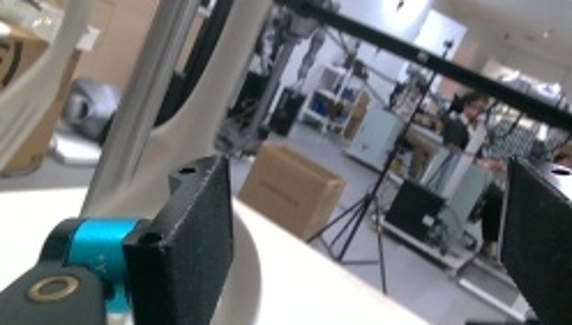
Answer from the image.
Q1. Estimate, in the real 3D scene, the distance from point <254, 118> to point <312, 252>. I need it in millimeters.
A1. Approximately 3105 millimeters

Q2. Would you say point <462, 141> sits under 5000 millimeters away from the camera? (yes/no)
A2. Yes

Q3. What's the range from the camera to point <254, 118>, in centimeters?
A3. Approximately 376.0 centimeters

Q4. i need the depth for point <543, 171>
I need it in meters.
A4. Approximately 0.090 meters

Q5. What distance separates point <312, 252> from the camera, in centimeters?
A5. Approximately 69.9 centimeters

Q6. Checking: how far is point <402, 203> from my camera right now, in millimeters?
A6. Approximately 3178 millimeters

